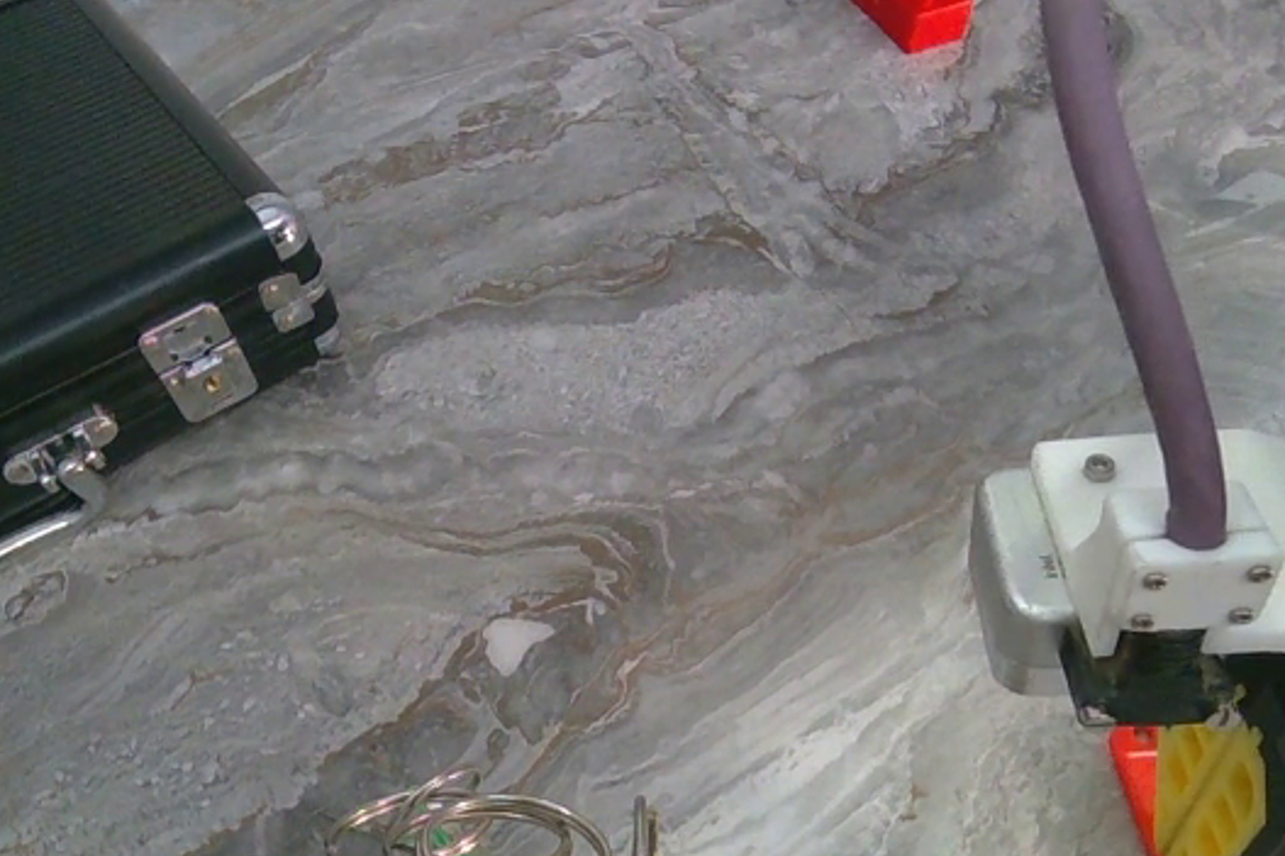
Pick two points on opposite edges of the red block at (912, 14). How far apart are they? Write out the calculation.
True size ≈ 4.7 cm
Edge pixels: (869, 14), (969, 14)
Apparent size = 969 - 869 = 100 px
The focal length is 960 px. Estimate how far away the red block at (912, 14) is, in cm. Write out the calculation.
Depth = focal length × true size / apparent size = 960 × 4.7 / 100 = 45.1 cm
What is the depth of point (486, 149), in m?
0.423
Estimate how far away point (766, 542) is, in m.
0.315
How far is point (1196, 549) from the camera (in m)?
0.136
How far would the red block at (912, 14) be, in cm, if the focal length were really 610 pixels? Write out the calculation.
Depth = focal length × true size / apparent size = 610 × 4.7 / 100 = 28.7 cm
